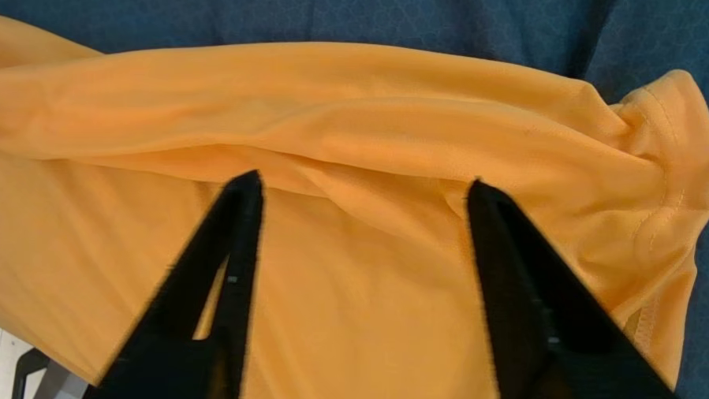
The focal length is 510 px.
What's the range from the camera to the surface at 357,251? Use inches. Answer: 10.7
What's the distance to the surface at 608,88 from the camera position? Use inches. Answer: 9.7
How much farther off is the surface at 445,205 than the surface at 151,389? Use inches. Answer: 7.6
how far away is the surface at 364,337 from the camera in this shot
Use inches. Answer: 11.0
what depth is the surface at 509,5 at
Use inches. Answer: 10.2
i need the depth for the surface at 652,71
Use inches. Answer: 9.6
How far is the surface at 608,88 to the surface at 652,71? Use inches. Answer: 0.8
